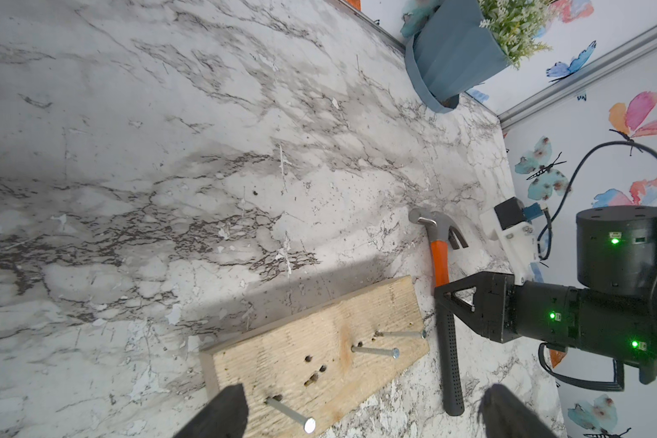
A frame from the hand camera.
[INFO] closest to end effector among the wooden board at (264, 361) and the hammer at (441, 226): the wooden board
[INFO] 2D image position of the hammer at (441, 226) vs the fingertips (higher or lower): higher
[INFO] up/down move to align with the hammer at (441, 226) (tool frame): down: 3.3 in
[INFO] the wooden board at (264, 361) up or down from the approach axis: down
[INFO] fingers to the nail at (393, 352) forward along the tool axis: 3.3 in
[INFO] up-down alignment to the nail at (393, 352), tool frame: down: 2.9 in
